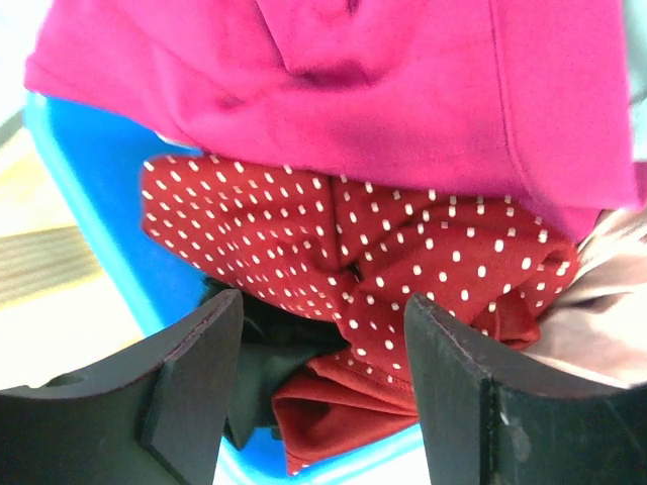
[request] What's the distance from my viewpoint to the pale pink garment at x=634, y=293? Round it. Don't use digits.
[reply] Nineteen centimetres.
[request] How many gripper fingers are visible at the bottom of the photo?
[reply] Two fingers
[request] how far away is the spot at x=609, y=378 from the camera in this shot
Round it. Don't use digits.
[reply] Eighteen centimetres.
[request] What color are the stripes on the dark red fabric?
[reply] It has white dots, not stripes.
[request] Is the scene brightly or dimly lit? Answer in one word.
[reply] Brightly
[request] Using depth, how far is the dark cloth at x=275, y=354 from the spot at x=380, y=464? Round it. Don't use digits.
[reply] Nine centimetres.
